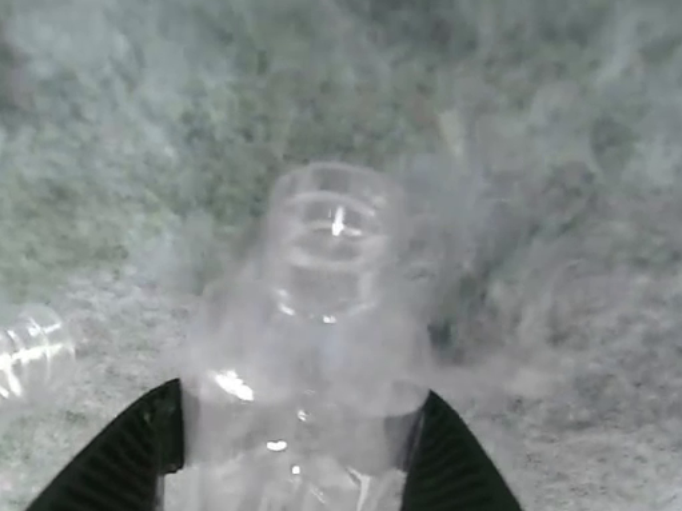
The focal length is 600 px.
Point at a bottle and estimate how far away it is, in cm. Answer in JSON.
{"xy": [307, 350], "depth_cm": 11.8}
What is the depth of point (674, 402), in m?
0.143
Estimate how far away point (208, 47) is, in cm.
8.8
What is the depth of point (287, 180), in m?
0.101
